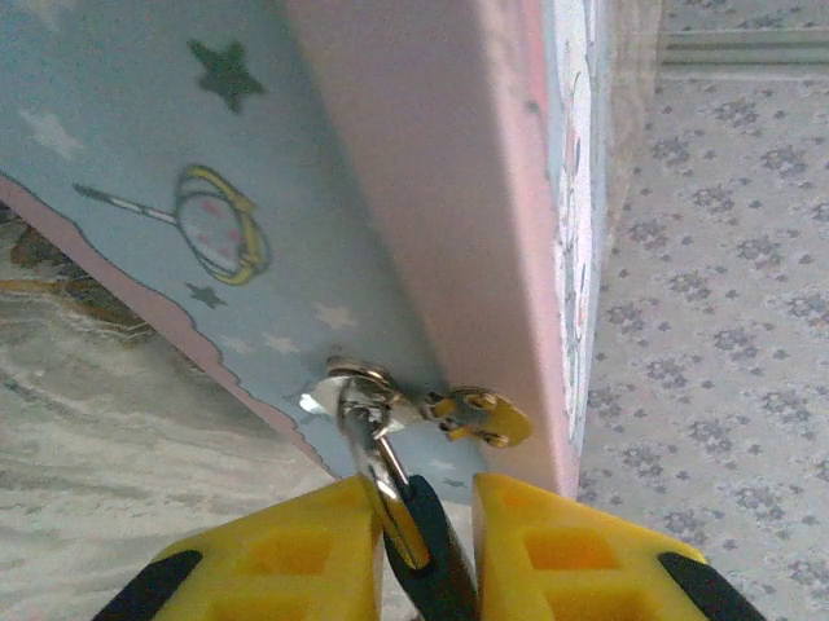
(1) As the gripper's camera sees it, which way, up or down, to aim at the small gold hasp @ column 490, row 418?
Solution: Up
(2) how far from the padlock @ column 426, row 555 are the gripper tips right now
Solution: 16 millimetres
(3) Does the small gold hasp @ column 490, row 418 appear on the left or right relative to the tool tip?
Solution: Right
